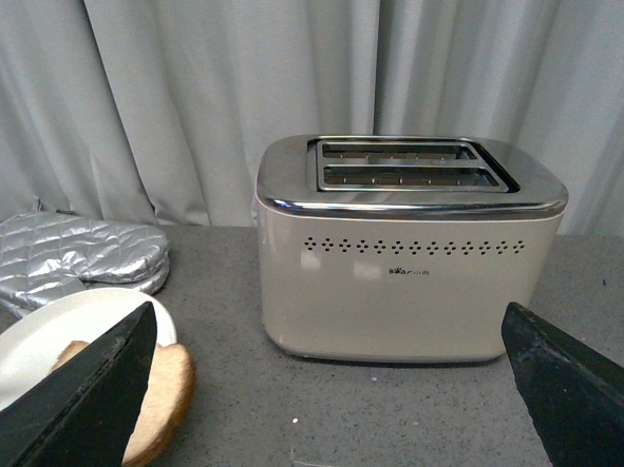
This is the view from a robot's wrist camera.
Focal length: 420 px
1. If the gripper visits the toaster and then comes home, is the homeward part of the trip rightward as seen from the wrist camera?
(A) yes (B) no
B
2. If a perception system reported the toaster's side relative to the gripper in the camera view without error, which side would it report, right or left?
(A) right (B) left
A
